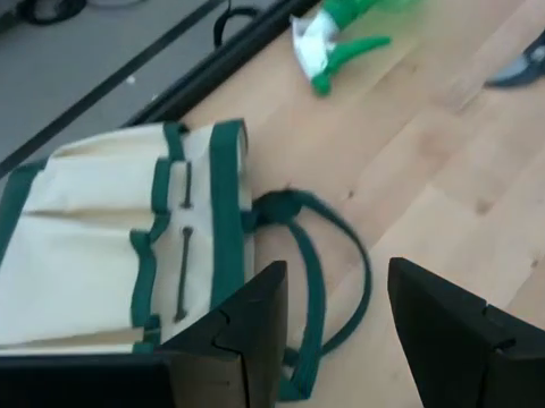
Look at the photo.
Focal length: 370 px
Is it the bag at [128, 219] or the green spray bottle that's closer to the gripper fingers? bag
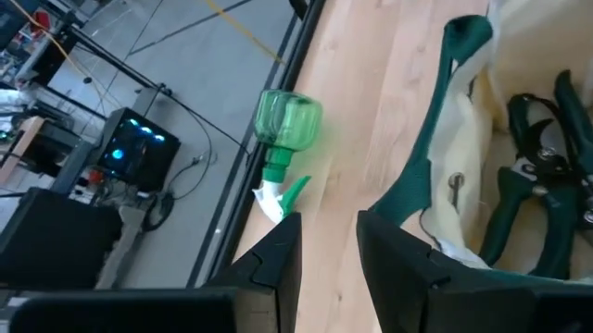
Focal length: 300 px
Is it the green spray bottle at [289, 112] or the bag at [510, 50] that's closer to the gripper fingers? bag
